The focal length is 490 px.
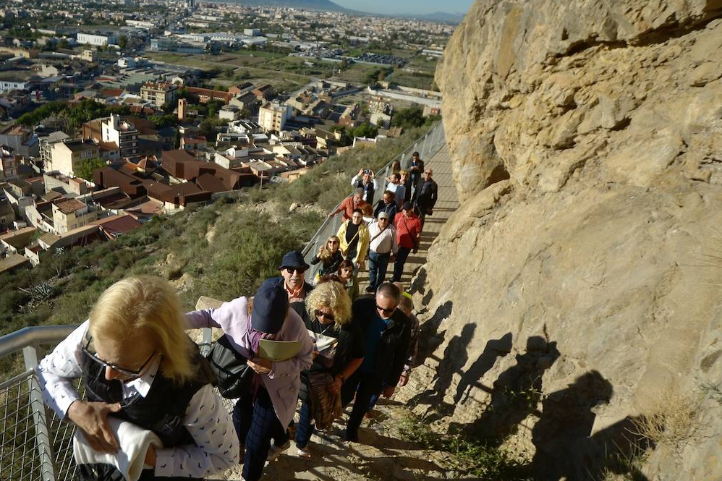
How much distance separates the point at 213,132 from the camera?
55.4 meters

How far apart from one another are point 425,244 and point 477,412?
15.4 feet

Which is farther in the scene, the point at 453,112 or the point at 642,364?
the point at 453,112

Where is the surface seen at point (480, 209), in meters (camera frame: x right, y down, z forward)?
(1.77, -0.47, 7.56)

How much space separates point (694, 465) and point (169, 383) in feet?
9.83

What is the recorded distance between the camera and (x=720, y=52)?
4705 mm

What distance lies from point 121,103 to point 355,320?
70.3m

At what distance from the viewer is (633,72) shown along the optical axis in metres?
5.53

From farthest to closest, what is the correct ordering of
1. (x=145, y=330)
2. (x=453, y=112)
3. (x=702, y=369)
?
(x=453, y=112) → (x=702, y=369) → (x=145, y=330)

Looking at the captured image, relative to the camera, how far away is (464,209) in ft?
26.4

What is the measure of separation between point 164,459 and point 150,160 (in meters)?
42.2

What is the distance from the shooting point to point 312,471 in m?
3.58

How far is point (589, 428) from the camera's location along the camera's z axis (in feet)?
13.1

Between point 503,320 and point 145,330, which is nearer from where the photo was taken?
point 145,330

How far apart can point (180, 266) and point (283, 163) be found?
25.9 metres

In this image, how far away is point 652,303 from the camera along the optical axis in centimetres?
406

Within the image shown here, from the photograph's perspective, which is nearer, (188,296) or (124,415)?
(124,415)

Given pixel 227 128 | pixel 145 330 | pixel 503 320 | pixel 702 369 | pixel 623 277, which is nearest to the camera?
pixel 145 330

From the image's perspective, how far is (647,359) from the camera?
3.85 m

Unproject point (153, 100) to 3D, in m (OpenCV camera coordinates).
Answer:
(-29.40, -19.72, 65.63)

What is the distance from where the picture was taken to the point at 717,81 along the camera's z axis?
15.3 ft

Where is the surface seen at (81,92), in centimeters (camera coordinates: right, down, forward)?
(-4333, -2288, 7083)

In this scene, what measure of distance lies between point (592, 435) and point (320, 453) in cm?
207
